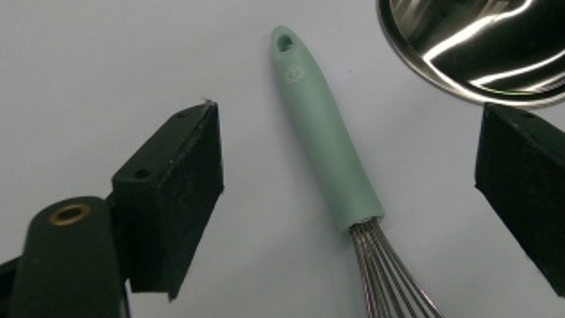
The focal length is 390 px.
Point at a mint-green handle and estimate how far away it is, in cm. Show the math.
Location: (303, 84)
Opposite edges: (300, 135), (341, 117)
Apparent span = √((341 − 300)² + (135 − 117)²) = 45 px
Actual span ≈ 2.2 cm
Distance from the camera = focal length × actual span / apparent span = 390 × 2.2 / 45 = 19.1 cm
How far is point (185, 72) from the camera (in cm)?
23.0
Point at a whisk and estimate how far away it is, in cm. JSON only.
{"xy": [397, 299], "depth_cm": 16.4}
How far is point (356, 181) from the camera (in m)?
0.173
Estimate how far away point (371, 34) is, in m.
0.248
